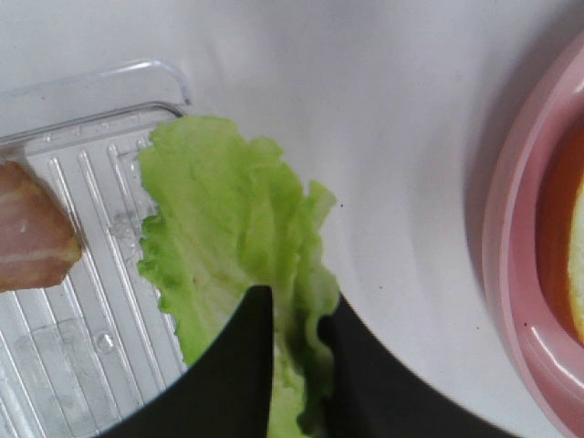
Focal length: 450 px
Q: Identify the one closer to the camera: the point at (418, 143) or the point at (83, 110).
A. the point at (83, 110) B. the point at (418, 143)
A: A.
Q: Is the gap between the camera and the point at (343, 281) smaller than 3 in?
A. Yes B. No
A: B.
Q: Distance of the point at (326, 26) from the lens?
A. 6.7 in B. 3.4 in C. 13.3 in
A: A.
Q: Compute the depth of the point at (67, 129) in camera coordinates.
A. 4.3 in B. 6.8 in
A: B.
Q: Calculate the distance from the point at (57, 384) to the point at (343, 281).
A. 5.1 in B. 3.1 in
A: A.
